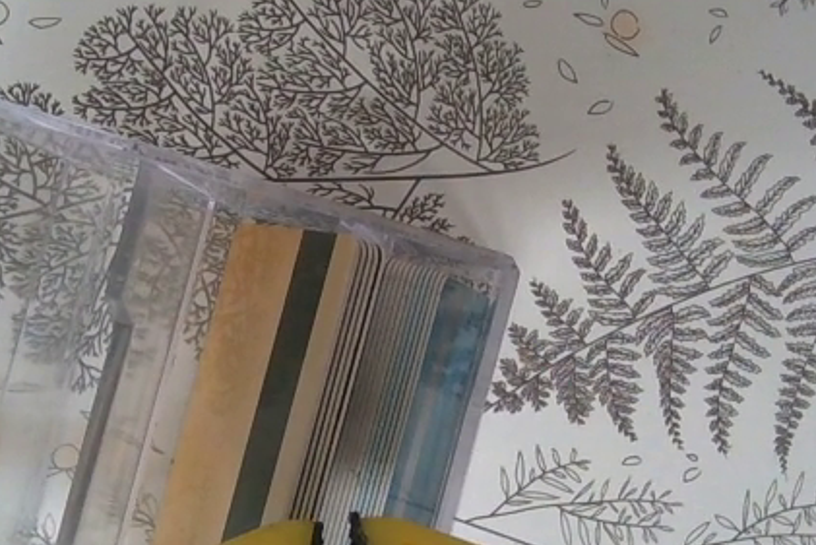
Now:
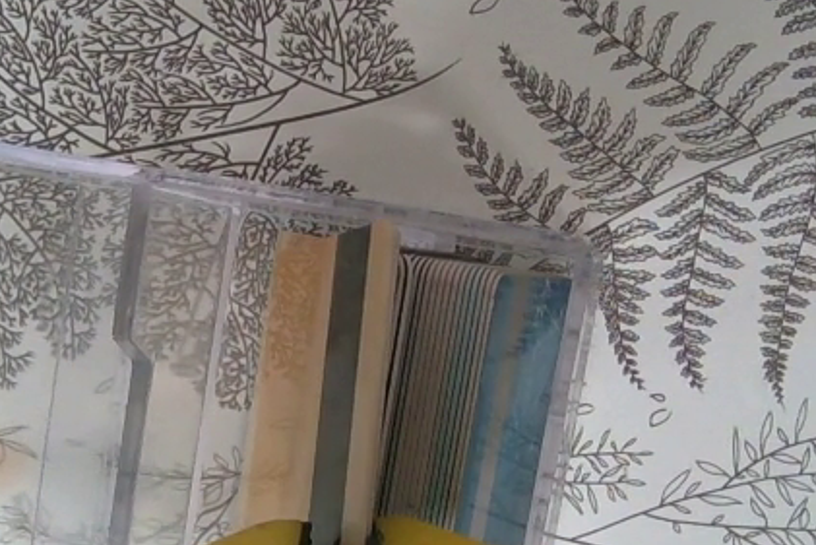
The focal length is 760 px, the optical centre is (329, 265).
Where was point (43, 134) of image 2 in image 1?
[208, 152]
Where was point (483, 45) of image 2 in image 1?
[595, 142]
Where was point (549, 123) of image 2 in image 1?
[637, 215]
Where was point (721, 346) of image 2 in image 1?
[746, 420]
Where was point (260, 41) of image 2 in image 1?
[414, 104]
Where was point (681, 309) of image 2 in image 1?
[718, 385]
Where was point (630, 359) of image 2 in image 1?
[675, 423]
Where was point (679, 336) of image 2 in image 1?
[714, 408]
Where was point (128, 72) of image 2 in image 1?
[295, 110]
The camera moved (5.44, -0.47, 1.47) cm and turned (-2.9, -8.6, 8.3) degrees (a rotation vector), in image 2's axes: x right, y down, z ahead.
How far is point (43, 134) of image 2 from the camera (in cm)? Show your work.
In image 1: (208, 152)
Lens distortion: small
With the camera's turn undone = (208, 152) rotated by (2.9, 8.6, -8.3) degrees = (305, 125)
Parallax in x = 305 - 43 = 262 px
Pixels from centre = 305 - 329 = -24 px
Depth = (focal length × move right - pixels from centre × move ahead) / parallax = (760 × 5.44 - (-24) × 1.47) / 262 = (4134.4 - (-35.28)) / 262 = 4169.68 / 262 = 15.9 cm
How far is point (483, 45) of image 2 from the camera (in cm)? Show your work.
In image 1: (595, 142)
Lens distortion: small
With the camera's turn undone = (595, 142) rotated by (2.9, 8.6, -8.3) degrees = (709, 44)
Parallax in x = 709 - 483 = 226 px
Pixels from centre = 709 - 329 = 380 px
Depth = (focal length × move right - pixels from centre × move ahead) / parallax = (760 × 5.44 - 380 × 1.47) / 226 = (4134.4 - 558.6) / 226 = 3575.8 / 226 = 15.8 cm
